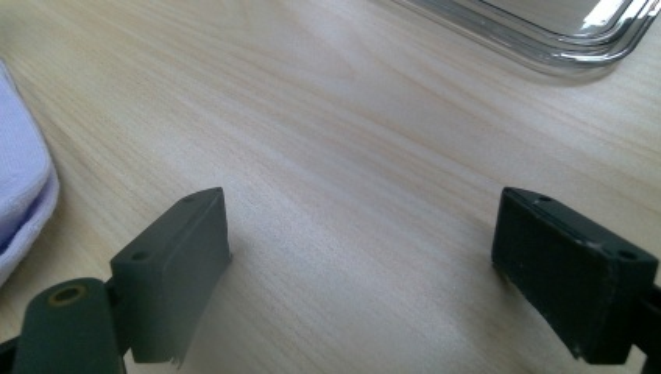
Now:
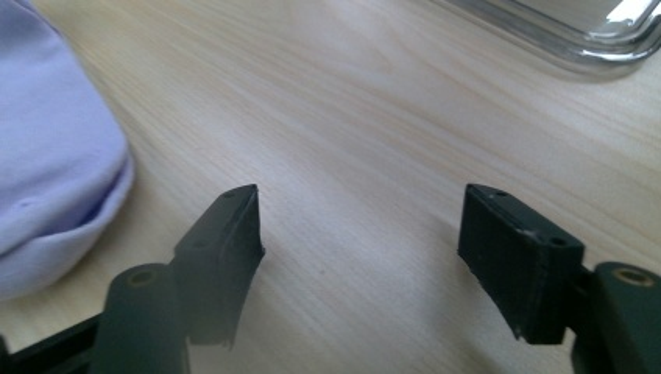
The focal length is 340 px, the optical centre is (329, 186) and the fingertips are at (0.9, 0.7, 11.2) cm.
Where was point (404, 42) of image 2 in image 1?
[368, 47]
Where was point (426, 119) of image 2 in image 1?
[391, 129]
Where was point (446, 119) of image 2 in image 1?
[413, 128]
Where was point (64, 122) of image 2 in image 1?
out of view
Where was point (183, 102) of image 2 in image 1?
[124, 116]
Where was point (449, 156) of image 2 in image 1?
[416, 170]
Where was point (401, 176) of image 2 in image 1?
[363, 194]
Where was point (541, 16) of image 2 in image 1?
[512, 17]
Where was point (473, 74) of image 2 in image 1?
[441, 79]
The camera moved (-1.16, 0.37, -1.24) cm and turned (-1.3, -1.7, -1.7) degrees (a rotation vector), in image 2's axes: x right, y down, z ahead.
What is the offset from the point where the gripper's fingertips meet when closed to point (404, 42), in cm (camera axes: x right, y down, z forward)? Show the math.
Same point in image 1: (368, 47)
Lens distortion: small
With the camera's turn undone = (368, 47) rotated by (1.3, 1.7, 1.7) degrees = (383, 39)
Shift in x = 383 - 404 = -21 px
Pixels from centre = 383 - 329 = 54 px
Depth = (focal length · move right - pixels from centre · move ahead) / shift = (340 · (-1.16) - 54 · (-1.24)) / (-21) = (-394.4 - (-66.96)) / (-21) = -327.44 / (-21) = 15.6 cm
Right of the camera = (x - centre x) · depth / focal length = (404 - 329) · 15.6 / 340 = 3.4 cm
Down from the camera = (y - centre y) · depth / focal length = (42 - 186) · 15.6 / 340 = -6.6 cm
From the fingertips = (right, down, depth) - fingertips = (3.4, -6.6, 15.6) - (0.9, 0.7, 11.2) = (2.5, -7.3, 4.4) cm
Between the fingers? no
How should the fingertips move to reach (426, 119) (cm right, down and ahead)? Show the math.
Same point in image 1: (391, 129)
Lens distortion: small
With the camera's turn undone = (391, 129) rotated by (1.3, 1.7, 1.7) degrees = (404, 123)
Shift in x = 404 - 426 = -22 px
Pixels from centre = 404 - 329 = 75 px
Depth = (focal length · move right - pixels from centre · move ahead) / shift = (340 · (-1.16) - 75 · (-1.24)) / (-22) = (-394.4 - (-93)) / (-22) = -301.4 / (-22) = 13.7 cm
Right of the camera = (x - centre x) · depth / focal length = (426 - 329) · 13.7 / 340 = 3.9 cm
Down from the camera = (y - centre y) · depth / focal length = (119 - 186) · 13.7 / 340 = -2.7 cm
From the fingertips = (right, down, depth) - fingertips = (3.9, -2.7, 13.7) - (0.9, 0.7, 11.2) = (3.0, -3.4, 2.5) cm
Between the fingers? no
